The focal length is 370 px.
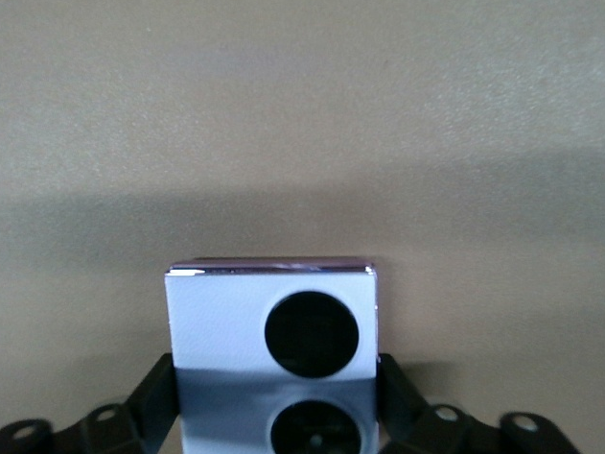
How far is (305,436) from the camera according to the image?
0.12 metres

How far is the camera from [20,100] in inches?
5.45

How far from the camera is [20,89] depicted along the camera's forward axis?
0.14 metres

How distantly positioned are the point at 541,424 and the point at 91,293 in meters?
0.16

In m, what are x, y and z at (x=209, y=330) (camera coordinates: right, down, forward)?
(-0.031, 0.035, 0.125)

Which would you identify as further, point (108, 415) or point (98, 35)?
point (98, 35)

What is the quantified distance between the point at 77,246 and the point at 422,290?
13.3 centimetres

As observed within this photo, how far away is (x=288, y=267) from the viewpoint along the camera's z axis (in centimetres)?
12.4

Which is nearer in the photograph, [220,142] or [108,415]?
[108,415]

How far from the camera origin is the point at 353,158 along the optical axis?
5.09 inches

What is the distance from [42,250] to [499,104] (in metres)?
0.18

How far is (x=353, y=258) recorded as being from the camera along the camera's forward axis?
0.13 m

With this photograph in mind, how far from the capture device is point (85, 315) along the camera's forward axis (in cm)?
14.9

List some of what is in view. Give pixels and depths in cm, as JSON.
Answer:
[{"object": "phone", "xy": [273, 321], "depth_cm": 12.2}]

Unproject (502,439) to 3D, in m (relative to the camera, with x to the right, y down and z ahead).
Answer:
(0.051, 0.054, 0.093)

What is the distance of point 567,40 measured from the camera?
0.384 feet

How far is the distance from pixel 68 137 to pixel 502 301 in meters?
0.17
